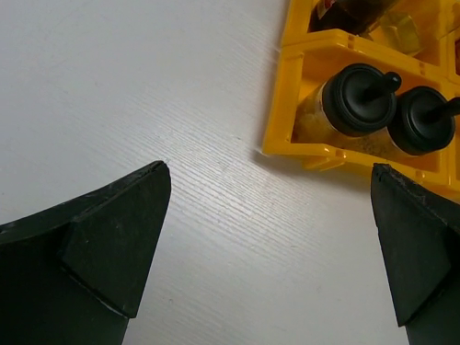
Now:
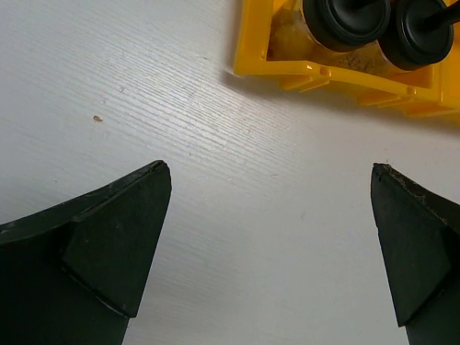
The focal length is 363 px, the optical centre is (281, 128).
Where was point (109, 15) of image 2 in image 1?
[165, 100]
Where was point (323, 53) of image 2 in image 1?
[339, 138]
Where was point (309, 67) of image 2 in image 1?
[326, 149]
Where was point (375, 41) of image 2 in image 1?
[385, 129]
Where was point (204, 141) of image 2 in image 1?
[232, 210]
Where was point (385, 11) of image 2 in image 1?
[392, 104]
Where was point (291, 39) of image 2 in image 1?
[312, 125]
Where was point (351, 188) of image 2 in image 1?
[367, 265]
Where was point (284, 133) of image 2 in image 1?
[304, 208]
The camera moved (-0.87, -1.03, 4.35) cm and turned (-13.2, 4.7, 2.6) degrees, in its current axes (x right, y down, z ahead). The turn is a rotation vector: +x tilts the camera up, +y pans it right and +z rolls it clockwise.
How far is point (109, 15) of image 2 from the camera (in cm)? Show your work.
Match in image 1: (165, 100)
Lens distortion: small
Corrected for the turn = (165, 100) rotated by (13.2, -4.7, -2.6) degrees = (122, 17)
Parallax in x = 122 − 109 = 13 px
Pixels from centre = 122 − 281 = -159 px
Depth = (focal length × move right − pixels from centre × move ahead) / parallax = (363 × (-0.87) − (-159) × 4.35) / 13 = (-315.81 − (-691.65)) / 13 = 375.84 / 13 = 28.9 cm
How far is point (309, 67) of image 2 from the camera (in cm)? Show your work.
Match in image 1: (326, 149)
Lens distortion: small
Corrected for the turn = (326, 149) rotated by (13.2, -4.7, -2.6) degrees = (295, 63)
Parallax in x = 295 − 309 = -14 px
Pixels from centre = 295 − 281 = 14 px
Depth = (focal length × move right − pixels from centre × move ahead) / parallax = (363 × (-0.87) − 14 × 4.35) / (-14) = (-315.81 − 60.9) / (-14) = -376.71 / (-14) = 26.9 cm
